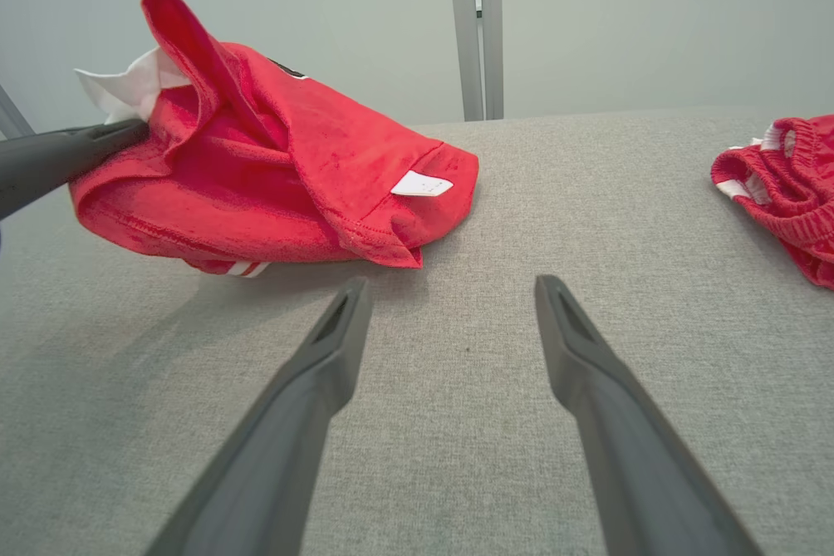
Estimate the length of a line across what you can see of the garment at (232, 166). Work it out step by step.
True size: about 20.0 cm
Opposite edges: (82, 85), (420, 268)
Size in the image = sqrt((420 - 82)^2 + (268 - 85)^2) = 384 px
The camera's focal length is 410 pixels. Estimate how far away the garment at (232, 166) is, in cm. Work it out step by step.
Distance from the camera = focal length * true size / size in the image = 410 * 20.0 / 384 = 21.4 cm
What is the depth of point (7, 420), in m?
0.23
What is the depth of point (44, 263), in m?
0.34
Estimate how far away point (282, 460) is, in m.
0.06
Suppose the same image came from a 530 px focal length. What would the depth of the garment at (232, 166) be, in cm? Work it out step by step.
Distance from the camera = focal length * true size / size in the image = 530 * 20.0 / 384 = 27.6 cm
